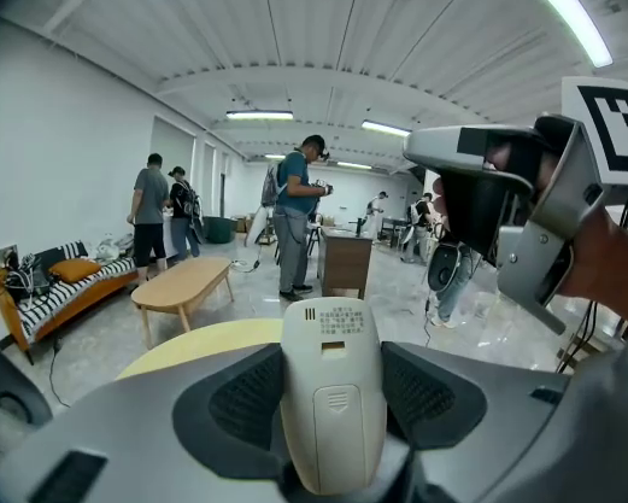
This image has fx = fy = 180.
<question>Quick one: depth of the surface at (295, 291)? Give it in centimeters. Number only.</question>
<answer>227.4</answer>
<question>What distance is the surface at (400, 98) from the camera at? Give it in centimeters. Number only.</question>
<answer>236.1</answer>
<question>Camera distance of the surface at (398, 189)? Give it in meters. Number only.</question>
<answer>5.313</answer>
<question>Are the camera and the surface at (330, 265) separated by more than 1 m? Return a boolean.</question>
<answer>True</answer>
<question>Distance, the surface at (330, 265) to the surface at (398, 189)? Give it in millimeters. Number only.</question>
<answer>4699</answer>
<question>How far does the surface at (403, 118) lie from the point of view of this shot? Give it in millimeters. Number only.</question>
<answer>3068</answer>
